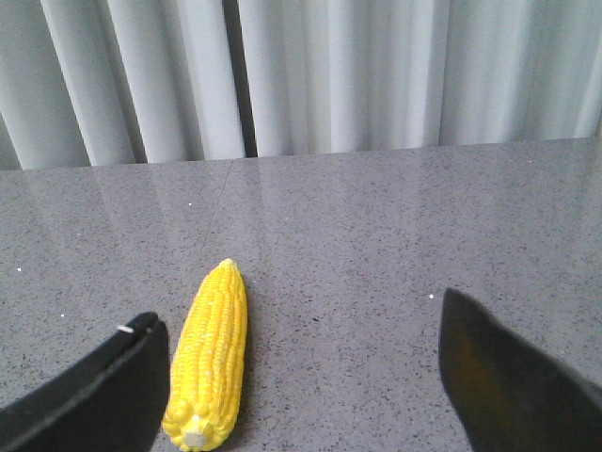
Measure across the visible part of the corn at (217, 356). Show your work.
Real size ≈ 4.6 cm
Opposite edges: (177, 350), (242, 361)
Size in the image = √((242 − 177)² + (361 − 350)²) = 66 px
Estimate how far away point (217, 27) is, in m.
0.635
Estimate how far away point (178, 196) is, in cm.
61.0
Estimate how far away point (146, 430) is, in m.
0.100
